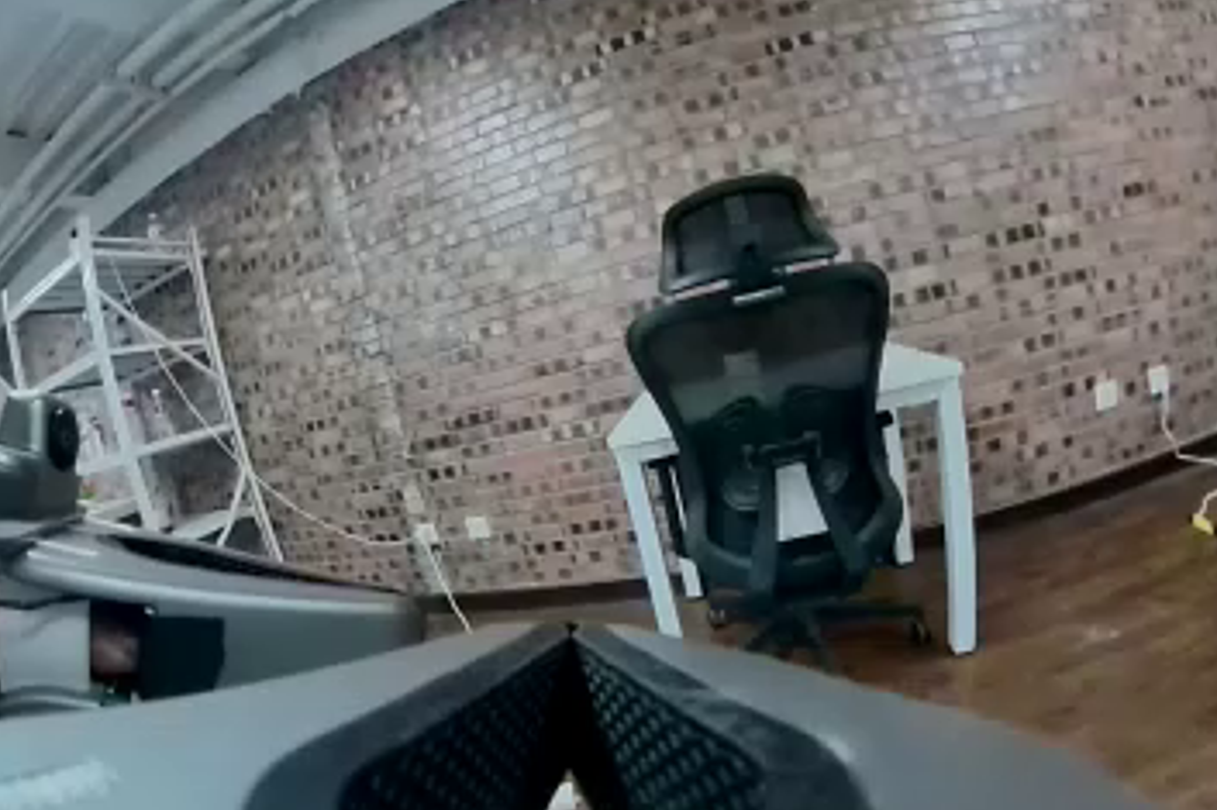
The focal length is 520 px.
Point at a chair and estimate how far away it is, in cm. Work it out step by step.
Position in the image: (770, 415)
Opposite edges: (662, 420), (879, 403)
Size in pixels = sqrt((879 - 662)^2 + (420 - 403)^2) = 218 px
Physical size ≈ 45.4 cm
Distance from the camera = focal length * physical size / size in pixels = 520 * 45.4 / 218 = 108.3 cm
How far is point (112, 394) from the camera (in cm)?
158.5
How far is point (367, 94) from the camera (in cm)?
184.7
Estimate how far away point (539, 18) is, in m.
1.65
